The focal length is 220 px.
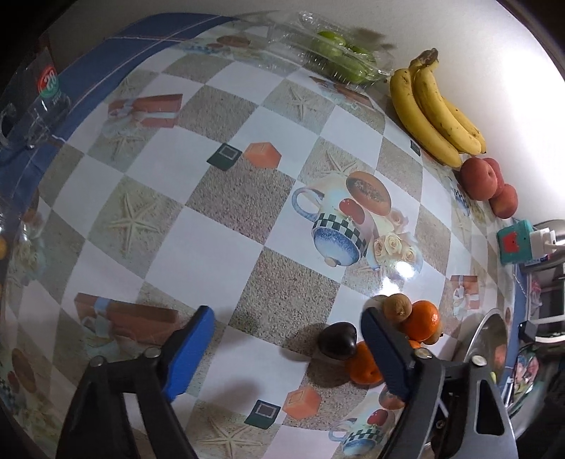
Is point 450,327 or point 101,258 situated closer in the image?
point 101,258

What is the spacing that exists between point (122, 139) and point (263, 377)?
9.15 inches

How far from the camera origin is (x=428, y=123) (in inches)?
8.44

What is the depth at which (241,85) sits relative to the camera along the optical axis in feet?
0.581

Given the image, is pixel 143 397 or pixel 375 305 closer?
pixel 143 397

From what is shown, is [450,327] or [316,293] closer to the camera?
[316,293]

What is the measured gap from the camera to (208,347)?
12.9 centimetres

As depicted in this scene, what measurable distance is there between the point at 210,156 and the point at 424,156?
0.272 meters

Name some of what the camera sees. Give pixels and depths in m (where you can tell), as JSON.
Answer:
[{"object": "dark fruit", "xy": [337, 340], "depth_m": 0.131}, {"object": "clear plastic container", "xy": [31, 105]}]

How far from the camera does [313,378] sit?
0.143 meters

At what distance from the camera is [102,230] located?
121 millimetres

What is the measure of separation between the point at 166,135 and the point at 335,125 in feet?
0.543

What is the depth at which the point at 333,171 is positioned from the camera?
18.4 centimetres

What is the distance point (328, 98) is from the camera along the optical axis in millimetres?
206

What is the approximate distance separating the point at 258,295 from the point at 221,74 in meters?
0.232

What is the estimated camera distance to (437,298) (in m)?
0.192

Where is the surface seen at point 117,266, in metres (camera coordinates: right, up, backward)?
(-0.121, -0.012, -0.121)

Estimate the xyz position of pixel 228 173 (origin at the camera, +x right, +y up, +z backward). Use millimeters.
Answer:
(-45, 58, -157)
